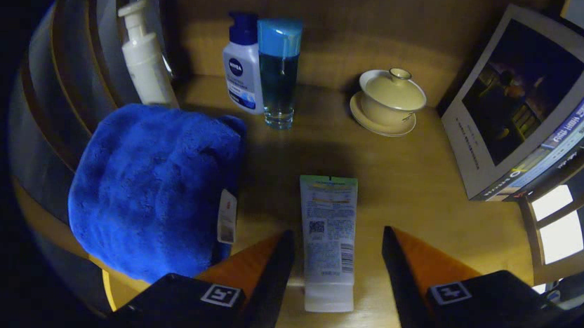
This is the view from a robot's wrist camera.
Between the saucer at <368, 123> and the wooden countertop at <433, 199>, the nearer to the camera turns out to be the wooden countertop.
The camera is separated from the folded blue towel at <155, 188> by 17 cm.
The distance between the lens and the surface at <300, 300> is 17 cm.
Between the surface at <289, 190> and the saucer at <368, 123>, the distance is 14 cm.
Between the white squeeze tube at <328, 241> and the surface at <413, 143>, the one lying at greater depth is the surface at <413, 143>.
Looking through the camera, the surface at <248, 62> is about 22 cm away.
